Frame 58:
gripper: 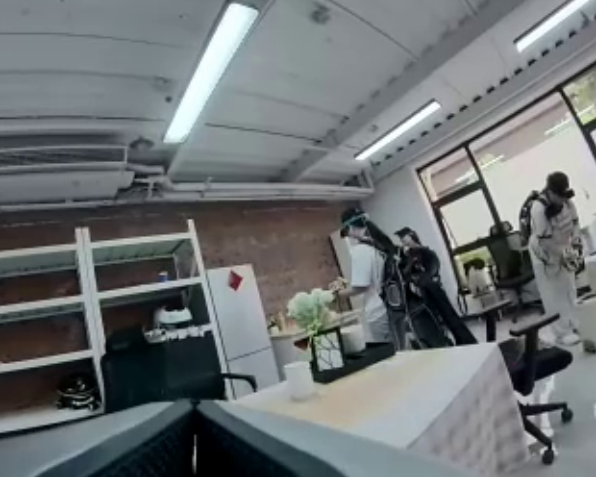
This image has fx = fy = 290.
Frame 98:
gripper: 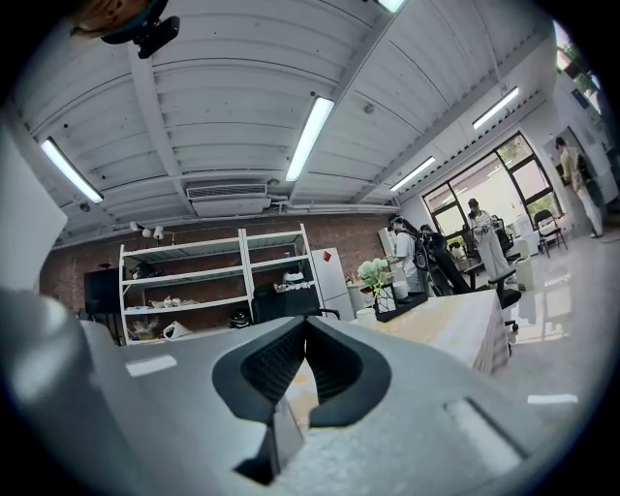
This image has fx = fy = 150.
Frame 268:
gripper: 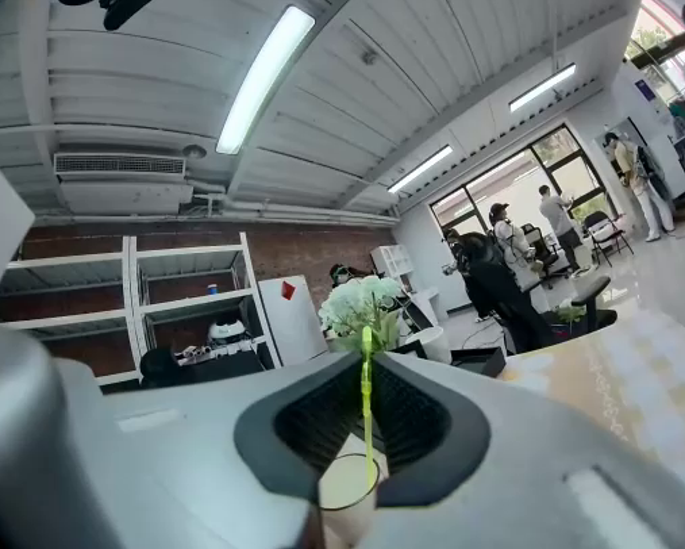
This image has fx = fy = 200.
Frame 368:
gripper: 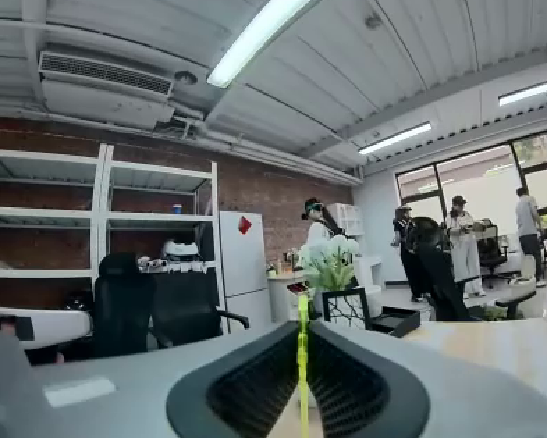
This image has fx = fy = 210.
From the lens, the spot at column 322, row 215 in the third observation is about 3.20 metres away.
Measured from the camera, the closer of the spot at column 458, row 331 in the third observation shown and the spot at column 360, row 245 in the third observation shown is the spot at column 458, row 331 in the third observation shown.
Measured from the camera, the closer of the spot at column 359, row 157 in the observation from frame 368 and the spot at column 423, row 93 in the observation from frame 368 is the spot at column 423, row 93 in the observation from frame 368.
